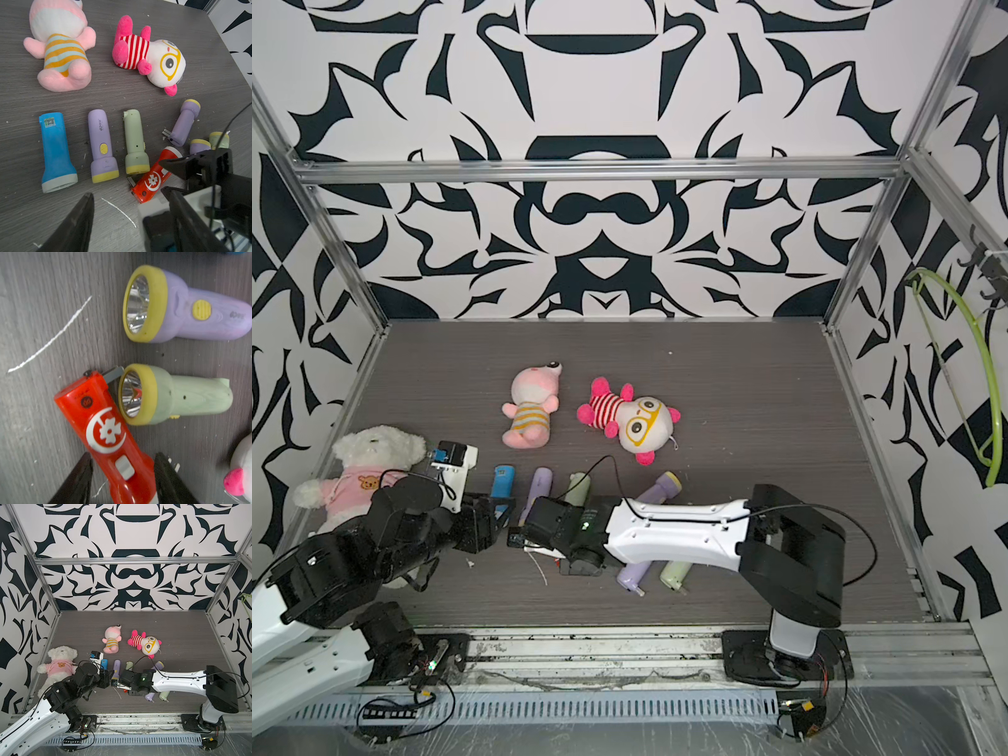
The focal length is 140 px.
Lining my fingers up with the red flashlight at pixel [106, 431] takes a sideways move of 14 millimetres to the left.
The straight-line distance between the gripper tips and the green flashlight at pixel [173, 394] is 51 millimetres.
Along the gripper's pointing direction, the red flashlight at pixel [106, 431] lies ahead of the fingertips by 8 millimetres.
